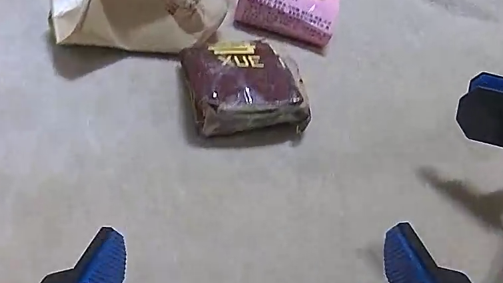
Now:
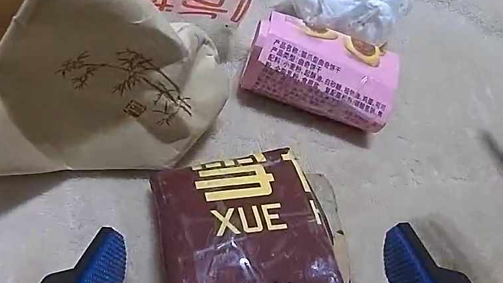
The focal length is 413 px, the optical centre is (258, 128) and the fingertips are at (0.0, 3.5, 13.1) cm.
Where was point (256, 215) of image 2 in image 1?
[245, 60]
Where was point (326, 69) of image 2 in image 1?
out of view
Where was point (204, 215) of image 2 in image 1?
[214, 58]
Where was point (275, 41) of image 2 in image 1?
out of view
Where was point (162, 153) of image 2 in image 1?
[186, 40]
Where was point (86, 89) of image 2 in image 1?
out of view
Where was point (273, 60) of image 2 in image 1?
out of view
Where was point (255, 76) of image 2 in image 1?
[243, 8]
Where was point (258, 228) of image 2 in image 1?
[246, 64]
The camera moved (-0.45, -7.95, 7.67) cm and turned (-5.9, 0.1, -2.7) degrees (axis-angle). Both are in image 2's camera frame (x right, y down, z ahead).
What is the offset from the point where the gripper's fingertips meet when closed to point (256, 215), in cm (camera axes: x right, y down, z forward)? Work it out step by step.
Match in image 1: (245, 60)
Lens distortion: small
With the camera's turn undone = (245, 60) rotated by (5.9, -0.1, 2.7) degrees = (248, 15)
Parallax in y = 15 − 215 = -200 px
Pixels from centre = 15 − 128 = -113 px
Depth = (focal length × move down − pixels from centre × move ahead) / parallax = (413 × (-7.95) − (-113) × 7.67) / (-200) = (-3283.35 − (-866.71)) / (-200) = -2416.64 / (-200) = 12.1 cm
Right of the camera = (x − centre x) × depth / focal length = (256 − 258) × 12.1 / 413 = -0.1 cm
Down from the camera = (y − centre y) × depth / focal length = (215 − 128) × 12.1 / 413 = 2.5 cm
From the fingertips = (right, down, depth) − fingertips = (-0.1, 2.5, 12.1) − (0.0, 3.5, 13.1) = (-0.1, -1.0, -1.0) cm
Between the fingers? maybe
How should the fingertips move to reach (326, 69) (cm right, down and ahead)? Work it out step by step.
Match in image 1: out of view, so can't triangulate
Estimated depth ≈ 15.8 cm
Right of the camera = (x − centre x) × depth / focal length = (326 − 258) × 15.8 / 413 = 2.6 cm
Down from the camera = (y − centre y) × depth / focal length = (69 − 128) × 15.8 / 413 = -2.3 cm
From the fingertips = (right, down, depth) − fingertips = (2.6, -2.3, 15.8) − (0.0, 3.5, 13.1) = (2.6, -5.8, 2.7) cm
Between the fingers? no
